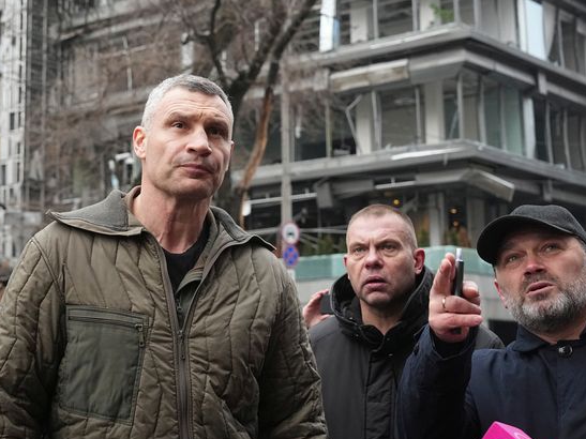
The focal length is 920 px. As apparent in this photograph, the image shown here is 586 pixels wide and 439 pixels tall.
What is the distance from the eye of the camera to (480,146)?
92.3 feet

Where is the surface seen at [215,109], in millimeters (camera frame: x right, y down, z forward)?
(-247, -352, 2950)

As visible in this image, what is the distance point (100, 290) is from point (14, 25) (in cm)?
3286

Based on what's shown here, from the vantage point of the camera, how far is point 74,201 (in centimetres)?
2983

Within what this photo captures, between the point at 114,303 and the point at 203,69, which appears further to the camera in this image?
the point at 203,69

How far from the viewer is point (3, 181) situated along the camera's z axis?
123 feet

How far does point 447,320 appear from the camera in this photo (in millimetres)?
2792

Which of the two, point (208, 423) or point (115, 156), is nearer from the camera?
point (208, 423)

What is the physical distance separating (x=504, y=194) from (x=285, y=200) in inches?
358

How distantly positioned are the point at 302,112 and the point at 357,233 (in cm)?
1976

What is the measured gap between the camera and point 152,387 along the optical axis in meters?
2.61

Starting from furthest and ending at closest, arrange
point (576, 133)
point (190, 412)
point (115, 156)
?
point (576, 133), point (115, 156), point (190, 412)

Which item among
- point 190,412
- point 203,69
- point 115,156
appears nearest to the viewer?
point 190,412

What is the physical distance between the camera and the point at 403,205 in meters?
29.5

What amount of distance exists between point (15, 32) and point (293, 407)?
32.9 meters

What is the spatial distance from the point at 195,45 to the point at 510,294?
16597mm

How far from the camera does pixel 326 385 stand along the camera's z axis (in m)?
4.11

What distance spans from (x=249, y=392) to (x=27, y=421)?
2.14 feet

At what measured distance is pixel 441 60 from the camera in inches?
1120

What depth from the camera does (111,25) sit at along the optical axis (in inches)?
976

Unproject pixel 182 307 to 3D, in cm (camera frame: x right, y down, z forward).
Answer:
(-33, 26, 274)

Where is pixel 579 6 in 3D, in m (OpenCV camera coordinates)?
(10.35, -7.70, 34.00)
